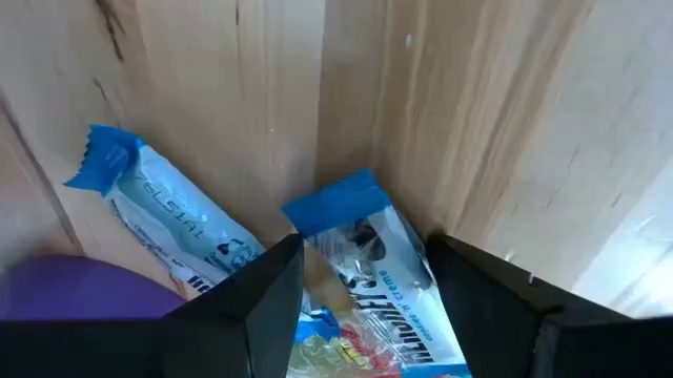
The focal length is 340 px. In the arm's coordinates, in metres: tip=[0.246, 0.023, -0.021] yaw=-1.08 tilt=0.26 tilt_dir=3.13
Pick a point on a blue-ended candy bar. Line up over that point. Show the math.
Blue-ended candy bar: at (374, 267)
Going straight down, the gripper lands at: (374, 248)
Gap right in the picture ≈ 0.001 m
Gap up in the picture ≈ 0.008 m, after correcting for the viewing angle (in raw pixels, the point is below the landing spot)
Picture right, in the arm's axes = (cos(yaw), sin(yaw)) = (cos(-1.08), sin(-1.08)) = (0.471, -0.882)
Picture up, in the arm's axes = (-sin(yaw), cos(yaw)) = (0.882, 0.471)
Move = gap right × picture right + gap up × picture up = 0.001 × (0.471, -0.882) + 0.008 × (0.882, 0.471) = (0.008, 0.003) m
Target = tip + move = (0.246, 0.023) + (0.008, 0.003) = (0.254, 0.026) m
Distance to move = √(0.008² + 0.003²) = 0.009 m
Lined up to begin with (within 0.02 m)? 0.009 < 0.02, so yes
